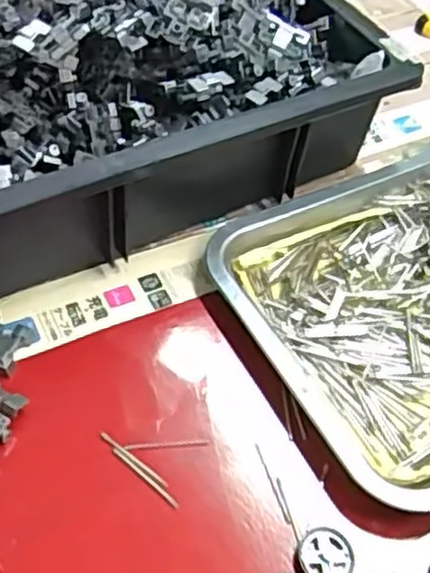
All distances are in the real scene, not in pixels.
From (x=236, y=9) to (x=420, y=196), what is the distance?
0.597 feet

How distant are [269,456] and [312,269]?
13.6cm

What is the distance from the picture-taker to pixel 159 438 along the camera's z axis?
1.249 ft

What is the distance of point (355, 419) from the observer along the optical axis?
0.396 m

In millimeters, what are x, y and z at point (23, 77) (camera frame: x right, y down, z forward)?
(-126, -139, 472)

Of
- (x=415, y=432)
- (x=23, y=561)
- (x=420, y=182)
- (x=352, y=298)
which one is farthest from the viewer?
(x=420, y=182)

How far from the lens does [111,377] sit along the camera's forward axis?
40.0 centimetres

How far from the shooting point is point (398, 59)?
473mm

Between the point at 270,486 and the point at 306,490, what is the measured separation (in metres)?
0.019

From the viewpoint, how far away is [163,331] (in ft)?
1.394

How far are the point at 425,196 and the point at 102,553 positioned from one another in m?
0.323

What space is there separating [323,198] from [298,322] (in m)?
0.104

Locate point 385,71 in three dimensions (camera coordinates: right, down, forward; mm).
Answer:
(111, -140, 463)

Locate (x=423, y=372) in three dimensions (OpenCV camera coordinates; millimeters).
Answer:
(122, 50, 418)

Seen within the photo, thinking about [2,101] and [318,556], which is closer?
[318,556]

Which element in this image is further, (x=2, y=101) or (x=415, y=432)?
(x=2, y=101)

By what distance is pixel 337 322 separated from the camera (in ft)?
1.406

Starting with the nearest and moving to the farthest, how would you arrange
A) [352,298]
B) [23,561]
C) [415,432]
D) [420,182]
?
1. [23,561]
2. [415,432]
3. [352,298]
4. [420,182]

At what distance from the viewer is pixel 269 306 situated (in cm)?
43.4

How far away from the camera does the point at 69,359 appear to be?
40.8 cm

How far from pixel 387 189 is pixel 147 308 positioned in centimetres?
19.6

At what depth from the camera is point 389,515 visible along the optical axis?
1.167 ft

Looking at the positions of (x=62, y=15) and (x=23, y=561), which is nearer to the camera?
(x=23, y=561)
